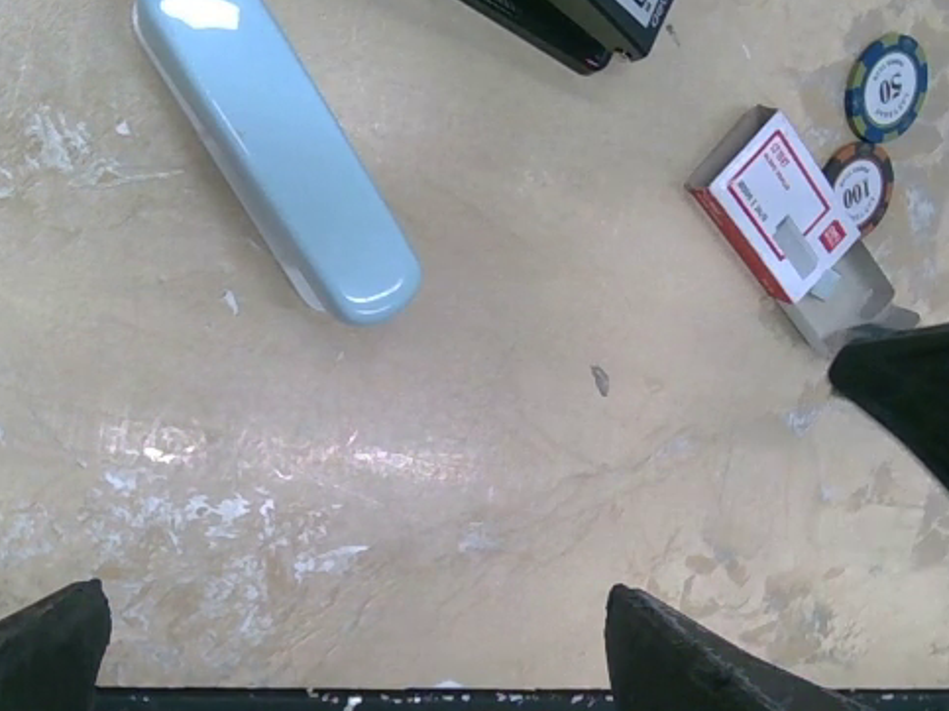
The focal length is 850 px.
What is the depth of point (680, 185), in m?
0.314
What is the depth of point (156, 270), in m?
0.258
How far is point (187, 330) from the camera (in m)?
0.268
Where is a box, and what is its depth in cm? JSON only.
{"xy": [761, 189], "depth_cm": 30.8}
